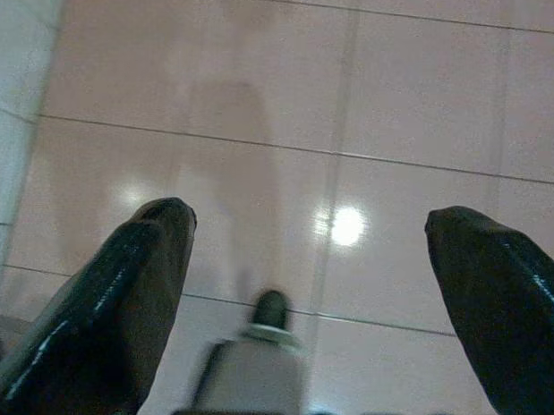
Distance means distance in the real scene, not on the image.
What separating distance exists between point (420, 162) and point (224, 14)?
475 mm

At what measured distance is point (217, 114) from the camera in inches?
26.68

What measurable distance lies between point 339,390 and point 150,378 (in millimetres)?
648

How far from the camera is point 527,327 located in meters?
0.064

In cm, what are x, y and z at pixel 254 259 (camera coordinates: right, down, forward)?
(-4.0, 9.3, 65.2)

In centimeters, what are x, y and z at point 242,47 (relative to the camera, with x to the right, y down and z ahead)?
(-6.5, -30.8, 69.4)

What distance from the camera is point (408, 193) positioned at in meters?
0.688

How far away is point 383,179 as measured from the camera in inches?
27.06

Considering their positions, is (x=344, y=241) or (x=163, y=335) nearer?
(x=163, y=335)

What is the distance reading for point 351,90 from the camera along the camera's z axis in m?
0.700

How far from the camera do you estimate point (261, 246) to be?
2.152 ft

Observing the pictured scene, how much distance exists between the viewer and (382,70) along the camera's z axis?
70.9 centimetres

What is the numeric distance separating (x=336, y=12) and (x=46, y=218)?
669 mm

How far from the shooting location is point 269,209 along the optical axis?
664mm

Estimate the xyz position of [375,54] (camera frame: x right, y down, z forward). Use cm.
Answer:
(19.5, -30.4, 71.1)

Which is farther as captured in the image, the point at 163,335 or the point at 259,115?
the point at 259,115

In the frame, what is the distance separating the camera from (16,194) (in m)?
0.643

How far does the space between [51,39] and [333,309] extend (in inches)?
28.21

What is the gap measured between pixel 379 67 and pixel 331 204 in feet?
0.951

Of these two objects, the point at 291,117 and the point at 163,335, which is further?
the point at 291,117
